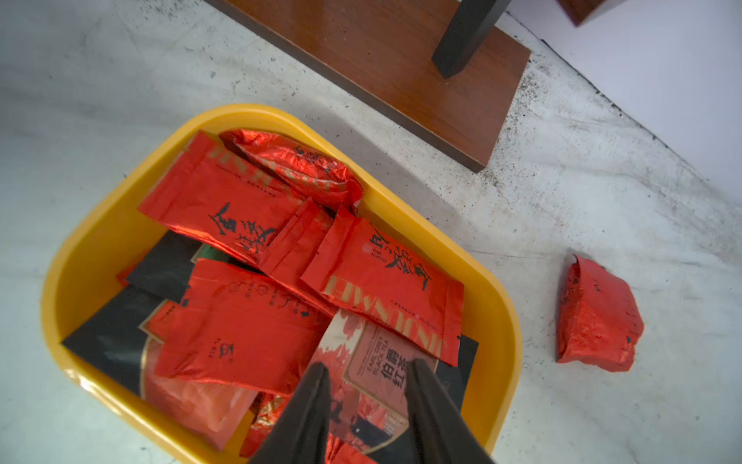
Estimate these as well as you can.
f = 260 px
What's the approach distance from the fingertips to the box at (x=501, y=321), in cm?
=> 6.6 cm
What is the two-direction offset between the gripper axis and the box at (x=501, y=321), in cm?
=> 8.8 cm right / 4.1 cm down
